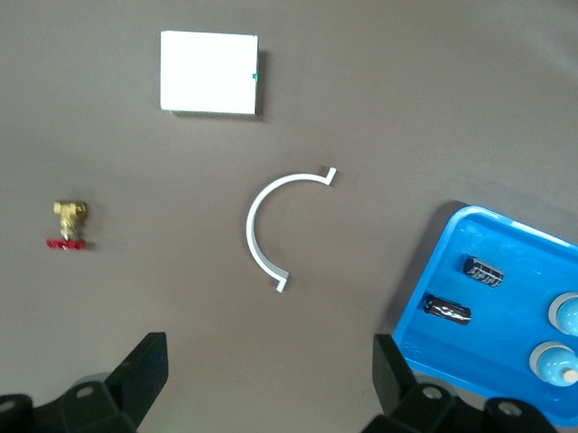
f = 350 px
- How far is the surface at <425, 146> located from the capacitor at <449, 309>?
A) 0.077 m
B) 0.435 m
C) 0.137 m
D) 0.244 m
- D
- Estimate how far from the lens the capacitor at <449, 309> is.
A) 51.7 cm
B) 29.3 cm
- A
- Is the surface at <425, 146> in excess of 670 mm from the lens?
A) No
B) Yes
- A
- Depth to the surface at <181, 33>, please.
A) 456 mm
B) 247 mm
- A
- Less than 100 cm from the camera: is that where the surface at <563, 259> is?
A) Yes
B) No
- A
